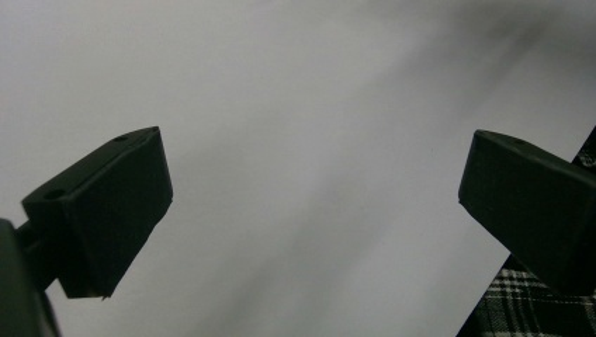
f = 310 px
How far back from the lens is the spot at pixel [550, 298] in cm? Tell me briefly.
About 17.1 cm.
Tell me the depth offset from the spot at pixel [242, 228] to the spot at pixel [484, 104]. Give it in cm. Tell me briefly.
6.1 cm farther.
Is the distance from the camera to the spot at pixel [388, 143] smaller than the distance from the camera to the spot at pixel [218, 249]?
no
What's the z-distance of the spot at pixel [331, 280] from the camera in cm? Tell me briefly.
That's 15.7 cm.
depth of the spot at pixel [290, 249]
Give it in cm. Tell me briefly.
About 16.5 cm.
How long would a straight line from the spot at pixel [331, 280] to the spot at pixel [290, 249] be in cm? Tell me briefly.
The distance is about 2.7 cm.
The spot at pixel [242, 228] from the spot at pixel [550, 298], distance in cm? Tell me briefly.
The distance is about 17.8 cm.
